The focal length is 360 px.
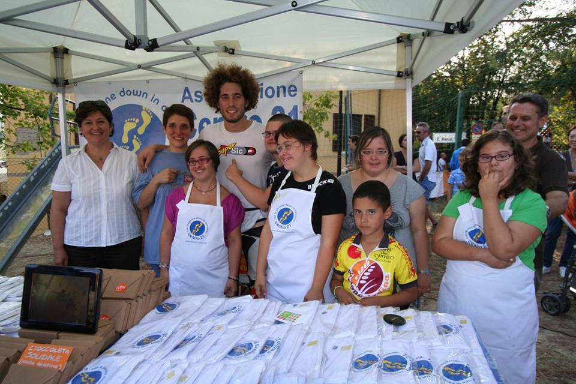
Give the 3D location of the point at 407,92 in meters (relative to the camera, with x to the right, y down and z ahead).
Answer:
(1.11, -0.92, 3.40)

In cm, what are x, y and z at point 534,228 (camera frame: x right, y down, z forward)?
(108, 16, 160)

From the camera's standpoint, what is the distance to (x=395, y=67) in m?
3.53

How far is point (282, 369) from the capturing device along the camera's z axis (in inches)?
39.6

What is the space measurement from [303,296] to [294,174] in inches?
25.8

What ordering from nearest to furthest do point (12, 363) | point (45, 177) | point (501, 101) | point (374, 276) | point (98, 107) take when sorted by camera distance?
point (12, 363), point (374, 276), point (98, 107), point (45, 177), point (501, 101)

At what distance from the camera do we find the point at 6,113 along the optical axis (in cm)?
752

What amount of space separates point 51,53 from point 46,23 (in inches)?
24.0

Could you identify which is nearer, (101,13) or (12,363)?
(12,363)

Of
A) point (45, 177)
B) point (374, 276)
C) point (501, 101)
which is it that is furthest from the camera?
point (501, 101)

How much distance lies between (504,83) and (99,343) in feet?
50.8

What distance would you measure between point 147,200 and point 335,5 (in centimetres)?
211

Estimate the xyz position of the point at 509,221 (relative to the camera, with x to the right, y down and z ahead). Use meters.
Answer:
(0.99, 0.13, 1.64)

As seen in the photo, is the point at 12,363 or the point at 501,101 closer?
the point at 12,363

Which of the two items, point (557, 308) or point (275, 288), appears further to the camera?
point (557, 308)

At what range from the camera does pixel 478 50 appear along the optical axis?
49.6 feet

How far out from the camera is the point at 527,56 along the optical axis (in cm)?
1334

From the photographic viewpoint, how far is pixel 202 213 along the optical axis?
2.12 m

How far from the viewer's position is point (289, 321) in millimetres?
1278

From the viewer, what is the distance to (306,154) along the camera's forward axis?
1947 mm

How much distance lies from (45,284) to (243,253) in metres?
1.40

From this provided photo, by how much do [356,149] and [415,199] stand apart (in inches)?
18.2

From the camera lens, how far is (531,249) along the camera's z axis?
5.65ft
